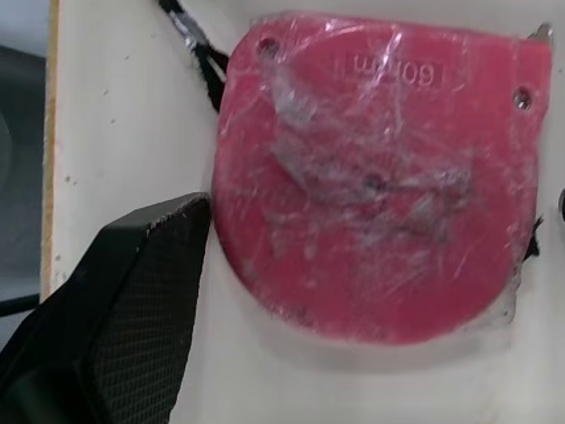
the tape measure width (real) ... 2 inches
